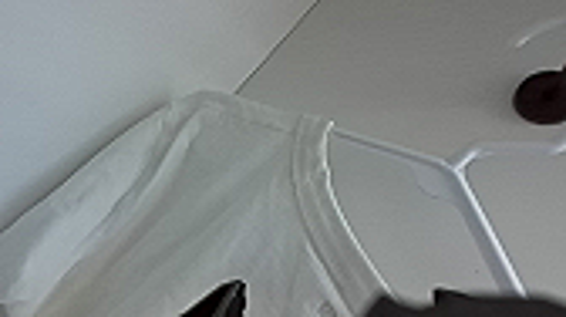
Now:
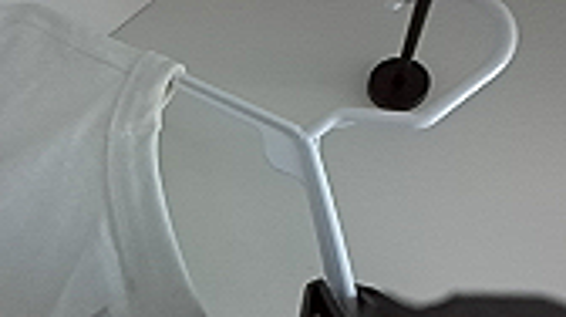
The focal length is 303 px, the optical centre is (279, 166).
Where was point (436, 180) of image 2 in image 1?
out of view
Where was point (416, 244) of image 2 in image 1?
out of view
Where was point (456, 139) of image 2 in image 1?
out of view
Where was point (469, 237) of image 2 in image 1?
out of view
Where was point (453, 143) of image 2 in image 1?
out of view
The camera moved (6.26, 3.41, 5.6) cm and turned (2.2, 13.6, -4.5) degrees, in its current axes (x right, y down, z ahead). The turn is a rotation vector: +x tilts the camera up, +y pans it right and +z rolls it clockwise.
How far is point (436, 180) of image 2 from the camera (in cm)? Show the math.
In image 1: out of view, so can't triangulate
Estimated depth ≈ 23.3 cm
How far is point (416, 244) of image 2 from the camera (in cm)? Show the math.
In image 1: out of view, so can't triangulate
Estimated depth ≈ 22.7 cm
